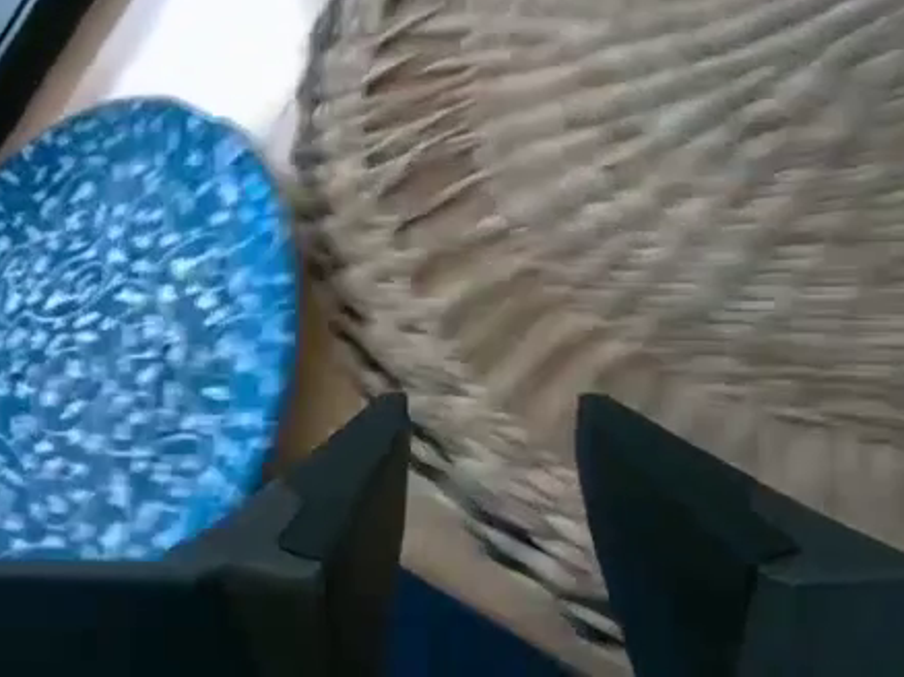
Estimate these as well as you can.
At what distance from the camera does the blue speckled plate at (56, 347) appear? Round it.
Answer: 26 cm
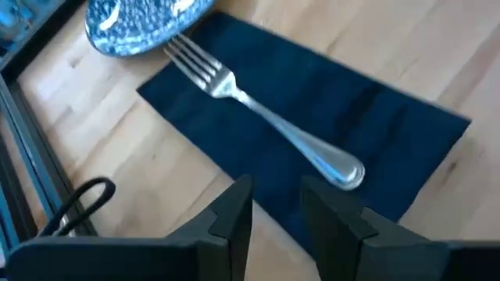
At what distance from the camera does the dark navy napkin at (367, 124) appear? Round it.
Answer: 17 cm
